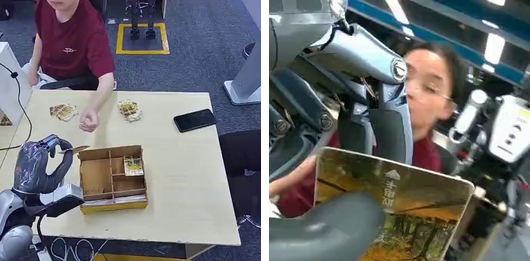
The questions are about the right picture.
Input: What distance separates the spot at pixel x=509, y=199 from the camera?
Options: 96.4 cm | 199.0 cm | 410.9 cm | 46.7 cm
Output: 199.0 cm
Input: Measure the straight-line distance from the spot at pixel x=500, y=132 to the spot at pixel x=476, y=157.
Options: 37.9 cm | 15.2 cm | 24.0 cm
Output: 24.0 cm
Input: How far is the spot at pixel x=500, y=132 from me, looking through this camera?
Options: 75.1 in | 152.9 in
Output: 75.1 in
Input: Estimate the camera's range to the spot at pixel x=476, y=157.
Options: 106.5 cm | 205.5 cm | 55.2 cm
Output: 205.5 cm
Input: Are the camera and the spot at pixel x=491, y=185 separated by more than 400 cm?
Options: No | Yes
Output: No
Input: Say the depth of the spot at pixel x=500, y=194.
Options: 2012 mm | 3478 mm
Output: 2012 mm
